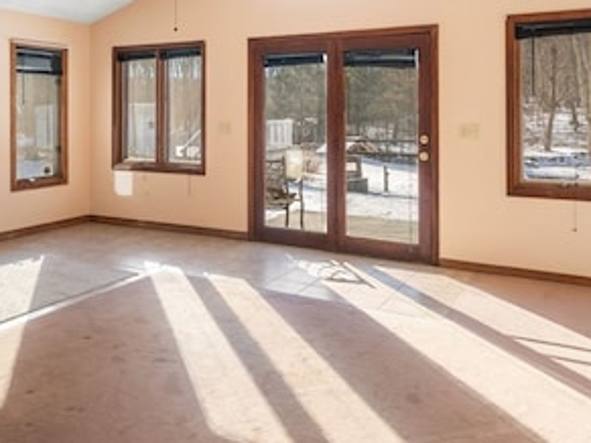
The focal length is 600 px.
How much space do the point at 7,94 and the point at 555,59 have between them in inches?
214

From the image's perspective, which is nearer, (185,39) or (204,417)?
(204,417)

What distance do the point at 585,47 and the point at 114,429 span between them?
4.33 m

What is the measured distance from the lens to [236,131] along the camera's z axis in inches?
250

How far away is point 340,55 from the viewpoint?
18.6 feet

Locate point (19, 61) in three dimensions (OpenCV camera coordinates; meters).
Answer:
(-3.06, -1.77, 6.38)

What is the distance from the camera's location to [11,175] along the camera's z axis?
6.45 m

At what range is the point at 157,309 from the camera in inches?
168

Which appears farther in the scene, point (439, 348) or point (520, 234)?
point (520, 234)

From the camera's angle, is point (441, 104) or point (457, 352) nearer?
point (457, 352)

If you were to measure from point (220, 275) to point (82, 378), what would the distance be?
2076 mm

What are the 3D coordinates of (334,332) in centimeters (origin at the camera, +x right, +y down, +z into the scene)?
(24, 67, 389)

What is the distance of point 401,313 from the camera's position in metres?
4.24

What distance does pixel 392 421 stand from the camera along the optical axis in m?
2.81

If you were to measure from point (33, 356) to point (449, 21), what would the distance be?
163 inches

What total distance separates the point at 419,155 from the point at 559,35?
1.53 meters

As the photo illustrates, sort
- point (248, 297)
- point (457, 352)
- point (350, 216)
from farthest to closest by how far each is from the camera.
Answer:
1. point (350, 216)
2. point (248, 297)
3. point (457, 352)

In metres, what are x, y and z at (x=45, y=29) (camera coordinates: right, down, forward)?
(-2.87, -2.20, 6.56)

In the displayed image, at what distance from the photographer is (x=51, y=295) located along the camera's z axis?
179 inches

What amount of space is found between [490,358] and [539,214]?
196cm

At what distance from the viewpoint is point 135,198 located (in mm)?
7181

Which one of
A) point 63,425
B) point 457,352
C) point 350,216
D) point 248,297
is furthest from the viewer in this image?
point 350,216

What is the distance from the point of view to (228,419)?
283cm
